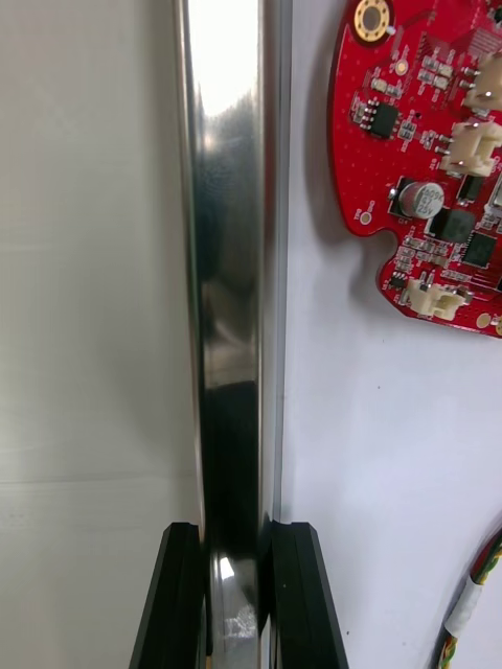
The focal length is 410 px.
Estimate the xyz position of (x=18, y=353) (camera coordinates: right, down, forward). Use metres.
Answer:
(-0.058, 0.005, 0.107)

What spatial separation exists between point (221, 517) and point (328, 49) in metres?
0.10

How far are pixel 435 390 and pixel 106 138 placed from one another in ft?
0.36

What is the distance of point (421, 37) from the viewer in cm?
8.8

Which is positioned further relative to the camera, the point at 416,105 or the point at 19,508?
the point at 19,508

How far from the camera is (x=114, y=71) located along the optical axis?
8.7cm

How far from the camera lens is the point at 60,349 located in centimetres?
10.7

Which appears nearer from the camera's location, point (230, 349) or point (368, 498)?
point (230, 349)

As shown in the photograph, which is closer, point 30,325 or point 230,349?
point 230,349

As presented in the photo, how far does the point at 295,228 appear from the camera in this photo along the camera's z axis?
4.09 inches

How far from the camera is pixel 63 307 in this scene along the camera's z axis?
103 millimetres

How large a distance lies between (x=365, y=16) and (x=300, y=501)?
12.9cm

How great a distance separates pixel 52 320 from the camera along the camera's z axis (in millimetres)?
104

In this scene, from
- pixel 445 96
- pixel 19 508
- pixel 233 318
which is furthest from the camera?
pixel 19 508

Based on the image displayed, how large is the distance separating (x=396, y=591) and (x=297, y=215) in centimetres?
14.0

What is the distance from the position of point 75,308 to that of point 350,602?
0.463 feet

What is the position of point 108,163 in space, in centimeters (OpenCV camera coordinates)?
(-3.0, -3.9, 9.3)

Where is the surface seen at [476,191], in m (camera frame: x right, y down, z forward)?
(0.057, -0.035, 0.099)

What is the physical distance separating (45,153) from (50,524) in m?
0.11

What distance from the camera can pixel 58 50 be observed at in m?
0.09

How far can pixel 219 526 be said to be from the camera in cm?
8.0

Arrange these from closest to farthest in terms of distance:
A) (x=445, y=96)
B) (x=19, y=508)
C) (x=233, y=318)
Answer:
(x=233, y=318)
(x=445, y=96)
(x=19, y=508)

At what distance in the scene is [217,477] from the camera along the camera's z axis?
7.7cm
